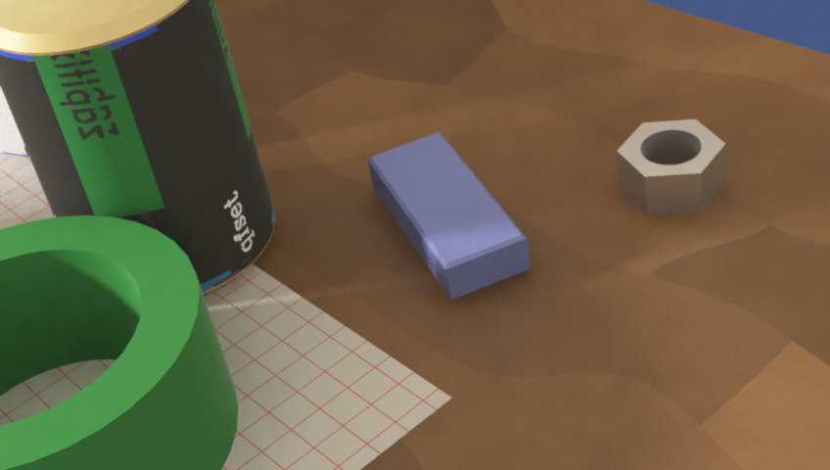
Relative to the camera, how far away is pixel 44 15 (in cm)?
41.3

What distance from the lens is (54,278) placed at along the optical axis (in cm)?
43.1

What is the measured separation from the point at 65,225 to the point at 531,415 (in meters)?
0.161

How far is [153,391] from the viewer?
36.7cm

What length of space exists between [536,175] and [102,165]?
0.520ft

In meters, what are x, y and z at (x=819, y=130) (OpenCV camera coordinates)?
(0.147, -0.038, 0.488)

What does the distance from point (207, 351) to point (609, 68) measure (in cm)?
22.7

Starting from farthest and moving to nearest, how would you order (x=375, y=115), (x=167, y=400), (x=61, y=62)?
(x=375, y=115) > (x=61, y=62) > (x=167, y=400)

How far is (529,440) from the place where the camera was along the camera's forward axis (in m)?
0.395

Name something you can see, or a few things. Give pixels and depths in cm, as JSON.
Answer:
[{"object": "nut", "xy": [675, 180], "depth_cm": 45.5}]

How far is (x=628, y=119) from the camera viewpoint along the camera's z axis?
1.682ft

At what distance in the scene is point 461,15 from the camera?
595 millimetres

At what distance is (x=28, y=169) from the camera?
55.2 centimetres

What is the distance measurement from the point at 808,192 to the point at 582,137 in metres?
0.088

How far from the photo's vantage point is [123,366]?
0.375m

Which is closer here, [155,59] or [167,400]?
[167,400]

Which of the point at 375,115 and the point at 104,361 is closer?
the point at 104,361

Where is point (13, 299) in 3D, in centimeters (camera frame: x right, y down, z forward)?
(-12.9, 2.1, 43.2)
